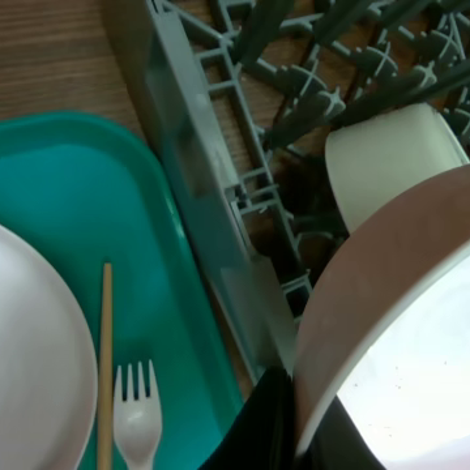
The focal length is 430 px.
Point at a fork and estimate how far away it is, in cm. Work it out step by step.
Pixel: (139, 417)
Opposite edges: (114, 415), (161, 415)
Apparent span = 161 − 114 = 47 px
True span ≈ 2.4 cm
Distance from the camera = focal length × true span / apparent span = 430 × 2.4 / 47 = 22.0 cm
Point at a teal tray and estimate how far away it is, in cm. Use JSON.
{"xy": [54, 171], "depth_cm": 22.4}
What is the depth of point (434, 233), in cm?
7.1
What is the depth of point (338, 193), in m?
0.173
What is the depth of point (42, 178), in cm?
22.2
